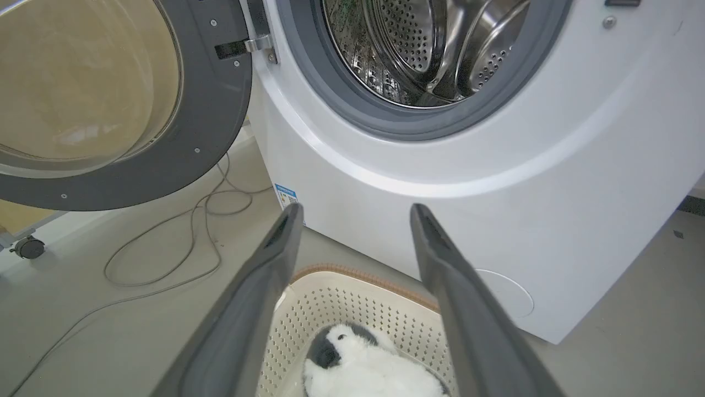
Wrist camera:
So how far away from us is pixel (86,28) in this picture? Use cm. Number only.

27.8

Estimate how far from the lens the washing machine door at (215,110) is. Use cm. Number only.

41.1

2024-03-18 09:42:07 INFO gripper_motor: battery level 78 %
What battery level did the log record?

78 %

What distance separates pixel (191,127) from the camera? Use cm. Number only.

41.1

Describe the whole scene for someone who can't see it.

A white front-loading appliance stands on a pale floor with its round door swung open, showing a metal drum inside. Below it, between two dark gripper fingers, is a cream basket with small holes holding a fluffy white and grey plush toy. A thin grey cable lies looped on the floor to the left.

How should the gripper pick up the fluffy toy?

Close the fingers gently around the middle of its soft body and lift it straight up.

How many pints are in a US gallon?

8 pints

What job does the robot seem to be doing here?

Moving laundry between basket and washer

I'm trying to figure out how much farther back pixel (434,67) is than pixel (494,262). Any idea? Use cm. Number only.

27.1

